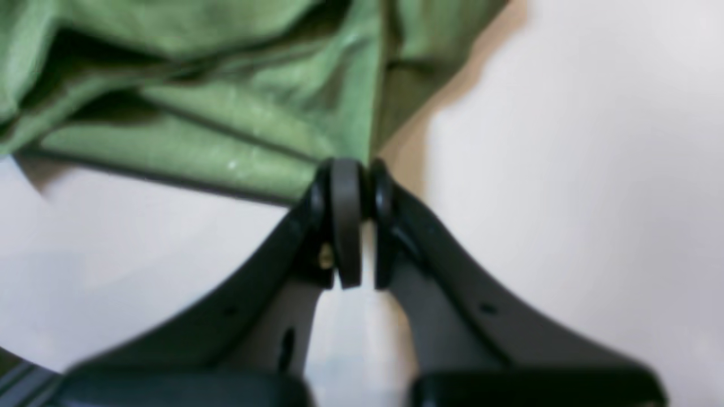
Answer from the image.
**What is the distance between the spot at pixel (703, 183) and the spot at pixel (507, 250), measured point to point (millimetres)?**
Just about 86 mm.

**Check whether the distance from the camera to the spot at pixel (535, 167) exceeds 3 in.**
Yep.

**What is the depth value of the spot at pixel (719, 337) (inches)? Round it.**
Depth: 6 in.

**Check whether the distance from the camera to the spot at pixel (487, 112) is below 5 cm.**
Nope.

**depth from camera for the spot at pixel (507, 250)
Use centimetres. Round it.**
About 13 cm from the camera.

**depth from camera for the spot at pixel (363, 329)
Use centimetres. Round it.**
14 cm, roughly.

